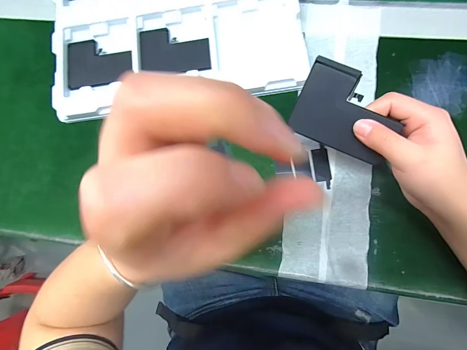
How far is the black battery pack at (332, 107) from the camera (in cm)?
21.3
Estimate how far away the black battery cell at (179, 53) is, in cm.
30.9
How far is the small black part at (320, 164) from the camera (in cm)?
28.6
